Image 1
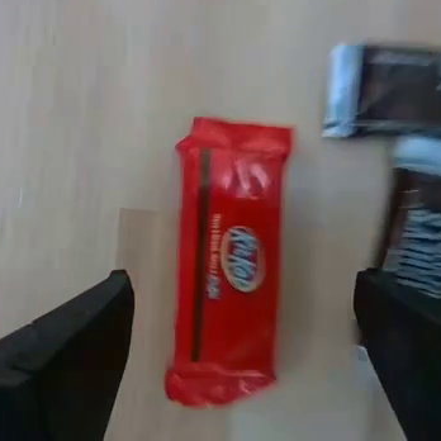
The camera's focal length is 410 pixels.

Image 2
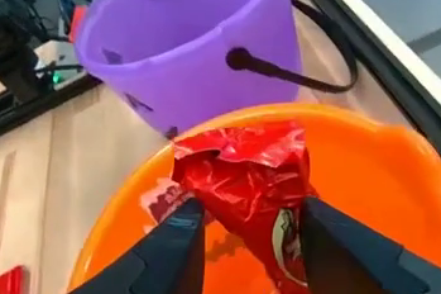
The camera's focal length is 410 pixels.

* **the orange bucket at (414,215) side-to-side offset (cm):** right: 6.6
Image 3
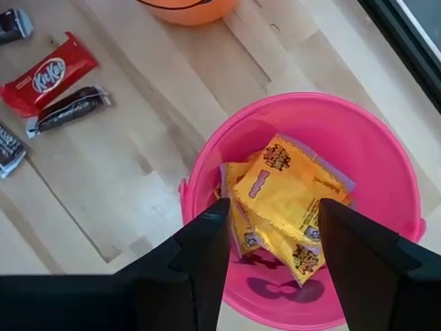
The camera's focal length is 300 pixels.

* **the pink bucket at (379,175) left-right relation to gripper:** right
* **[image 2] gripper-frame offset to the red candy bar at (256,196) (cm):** left: 0.2, up: 0.8, back: 0.2
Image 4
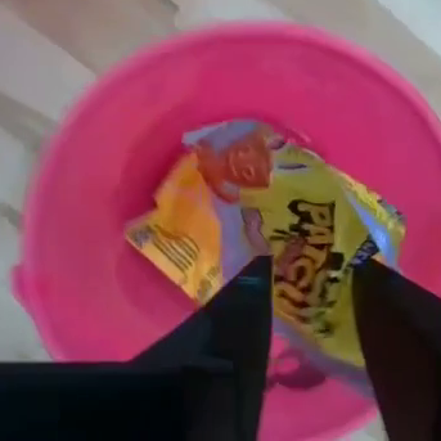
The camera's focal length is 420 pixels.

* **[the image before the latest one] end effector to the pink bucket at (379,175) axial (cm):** 10.0
